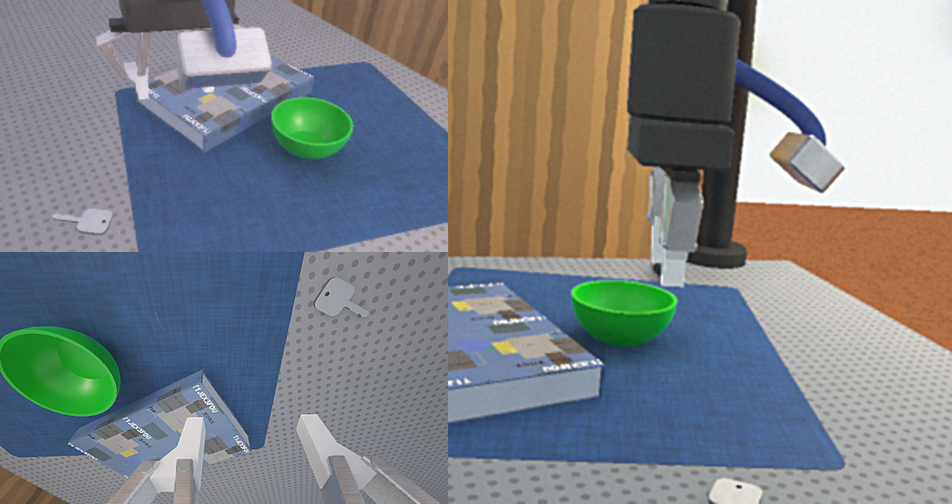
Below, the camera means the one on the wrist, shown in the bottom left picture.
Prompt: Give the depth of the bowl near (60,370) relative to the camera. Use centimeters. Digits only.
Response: 18.8

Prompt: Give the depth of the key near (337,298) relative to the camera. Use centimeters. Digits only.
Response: 16.3

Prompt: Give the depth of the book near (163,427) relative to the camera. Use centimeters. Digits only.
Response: 21.9

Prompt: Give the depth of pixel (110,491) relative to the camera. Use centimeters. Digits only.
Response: 36.2

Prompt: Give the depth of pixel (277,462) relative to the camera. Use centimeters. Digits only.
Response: 32.2

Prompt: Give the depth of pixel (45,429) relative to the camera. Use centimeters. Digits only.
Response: 25.0

